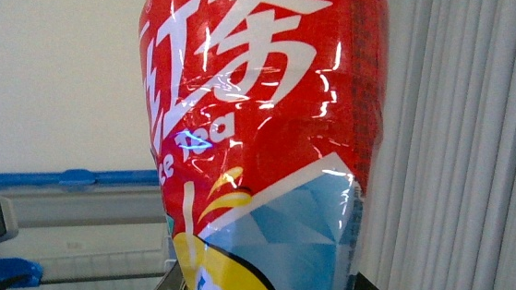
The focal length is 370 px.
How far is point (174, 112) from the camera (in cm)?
7.4
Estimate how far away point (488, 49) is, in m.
0.496
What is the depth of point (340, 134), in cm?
6.6
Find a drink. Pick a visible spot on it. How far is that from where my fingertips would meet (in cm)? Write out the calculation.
Where the fingertips would meet: at (257, 265), depth ≈ 10.0 cm
Drink: at (265, 141), depth ≈ 6.6 cm
Ahead = object depth − fingertip depth = 6.6 − 10.0 = -3.4 cm
Right of the fingertips ≈ -0.1 cm
Down from the fingertips ≈ -3.0 cm
Total distance = √(ahead² + right² + down²) = √((-3.4)² + (-0.1)² + (-3.0)²) = 4.5 cm
